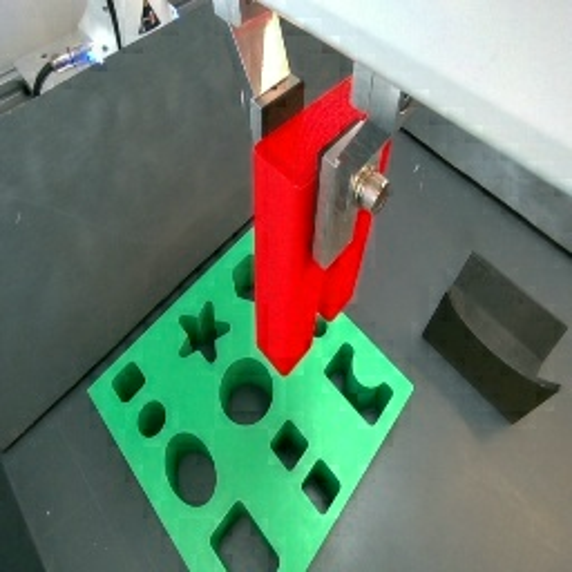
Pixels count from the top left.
**Question:** How far away does the green board seen at 166,439 sit from the point where this was shot? Use millimeters.
**Answer:** 322 millimetres

**Question:** For this image, determine the depth of pixel 74,313. Use millimeters.
**Answer:** 375 millimetres

**Question:** I'm wondering how far the green board seen at 166,439 is from pixel 74,313. Use millimeters.
**Answer:** 153 millimetres

**Question:** which is nearer, pixel 224,153 or pixel 331,461
**Answer:** pixel 331,461

**Question:** What's the camera depth reading for pixel 302,376? Use millimeters.
**Answer:** 351 millimetres

**Question:** How long would a straight line from pixel 253,450 to pixel 302,376 be? Use millimeters.
**Answer:** 72 millimetres

**Question:** Give me the depth of pixel 124,237. Use millimeters.
**Answer:** 399 millimetres

**Question:** Can you measure pixel 331,461 to pixel 249,456? Use millimeters.
**Answer:** 75 millimetres

